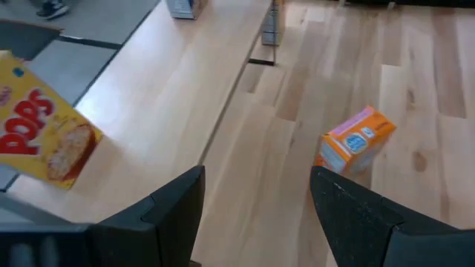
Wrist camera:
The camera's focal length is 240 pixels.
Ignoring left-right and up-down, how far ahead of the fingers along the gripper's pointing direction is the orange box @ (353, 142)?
about 5.8 in
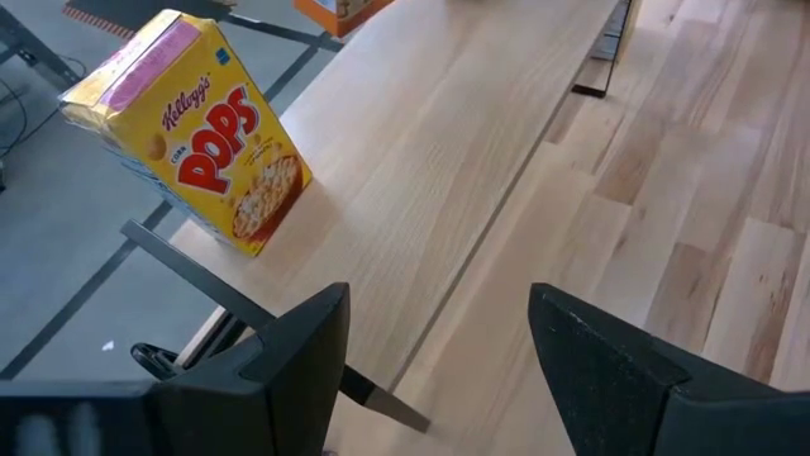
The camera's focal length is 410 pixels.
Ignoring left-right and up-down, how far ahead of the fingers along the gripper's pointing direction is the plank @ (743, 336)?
about 7.0 in
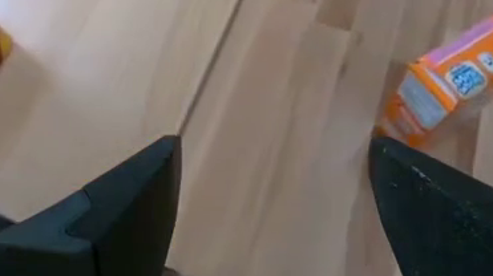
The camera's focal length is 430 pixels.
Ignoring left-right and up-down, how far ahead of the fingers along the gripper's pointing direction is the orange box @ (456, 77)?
about 6.2 in
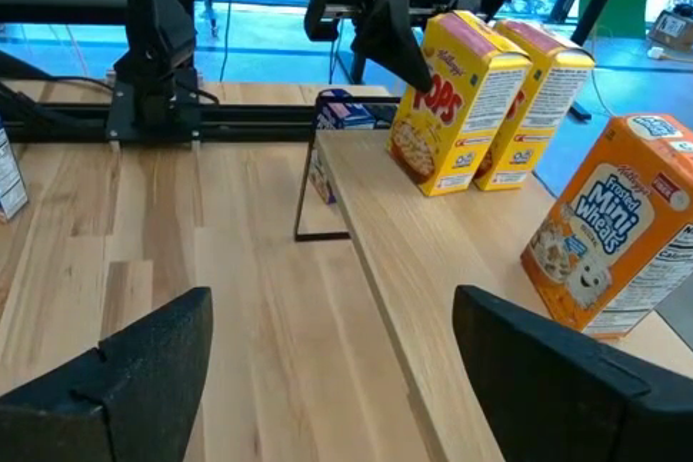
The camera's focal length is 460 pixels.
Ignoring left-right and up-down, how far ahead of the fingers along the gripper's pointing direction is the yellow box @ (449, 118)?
about 10.1 in
